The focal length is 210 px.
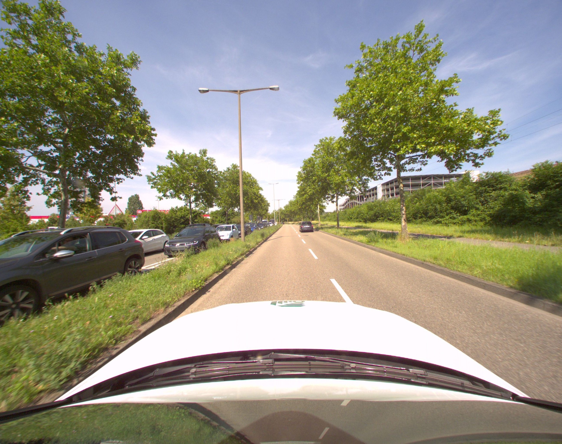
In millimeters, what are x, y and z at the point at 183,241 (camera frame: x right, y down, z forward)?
(-4805, 972, 9998)

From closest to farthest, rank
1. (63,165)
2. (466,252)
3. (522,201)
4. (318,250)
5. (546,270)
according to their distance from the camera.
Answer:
(546,270) < (466,252) < (318,250) < (63,165) < (522,201)

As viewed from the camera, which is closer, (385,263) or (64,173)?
(385,263)

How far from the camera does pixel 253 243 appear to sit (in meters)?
11.8

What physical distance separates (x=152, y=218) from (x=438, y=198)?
1410 inches

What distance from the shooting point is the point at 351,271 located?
20.1 feet

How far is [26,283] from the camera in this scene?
351cm

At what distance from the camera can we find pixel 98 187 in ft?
43.4

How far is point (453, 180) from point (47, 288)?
113 feet

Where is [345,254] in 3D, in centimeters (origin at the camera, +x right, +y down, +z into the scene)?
(257, 141, 889)

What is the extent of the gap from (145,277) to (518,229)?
1993 centimetres

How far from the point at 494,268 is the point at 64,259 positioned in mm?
9324

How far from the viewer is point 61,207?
1355 cm

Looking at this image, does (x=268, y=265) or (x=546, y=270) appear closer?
(x=546, y=270)

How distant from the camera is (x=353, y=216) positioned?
55.8m

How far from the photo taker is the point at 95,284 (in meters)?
4.02

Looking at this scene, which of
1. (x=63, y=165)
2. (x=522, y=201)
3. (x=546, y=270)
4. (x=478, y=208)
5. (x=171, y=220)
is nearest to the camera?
(x=546, y=270)

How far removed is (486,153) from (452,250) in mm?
6593

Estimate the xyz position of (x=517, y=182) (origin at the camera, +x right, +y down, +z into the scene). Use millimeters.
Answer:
(20196, -3275, 18230)

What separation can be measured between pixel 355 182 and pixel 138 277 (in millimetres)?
23893

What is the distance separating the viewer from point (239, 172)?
13539mm

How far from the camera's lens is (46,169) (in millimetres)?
11092
